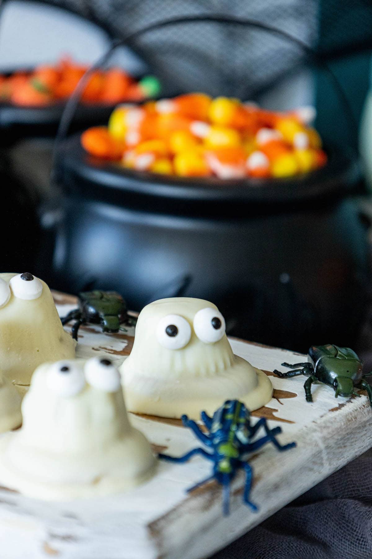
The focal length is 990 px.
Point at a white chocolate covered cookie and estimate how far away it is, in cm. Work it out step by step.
Pixel: (187, 362)
Edge pixels: (134, 342), (272, 394)
Span in the image = √((272 - 134)² + (394 - 342)²) = 147 px
Physical span ≈ 5.0 cm
Depth = focal length × physical span / span in the image = 990 × 5.0 / 147 = 33.7 cm
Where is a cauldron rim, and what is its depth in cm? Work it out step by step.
Pixel: (207, 188)
Edge pixels: (55, 174), (355, 183)
Span in the image = √((355 - 55)² + (183 - 174)²) = 300 px
Physical span ≈ 14.7 cm
Depth = focal length × physical span / span in the image = 990 × 14.7 / 300 = 48.5 cm
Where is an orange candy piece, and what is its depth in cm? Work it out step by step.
Pixel: (101, 143)
Edge pixels: (82, 134), (122, 153)
Span in the image = √((122 - 82)² + (153 - 134)²) = 44 px
Physical span ≈ 2.4 cm
Depth = focal length × physical span / span in the image = 990 × 2.4 / 44 = 54.0 cm
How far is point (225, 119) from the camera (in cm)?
53.9
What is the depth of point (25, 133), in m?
0.697
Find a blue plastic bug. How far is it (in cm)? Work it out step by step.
Pixel: (229, 445)
Edge pixels: (223, 514), (240, 402)
Span in the image = √((240 - 223)² + (514 - 402)²) = 113 px
Physical span ≈ 3.5 cm
Depth = focal length × physical span / span in the image = 990 × 3.5 / 113 = 30.7 cm
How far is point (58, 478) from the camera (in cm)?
30.2
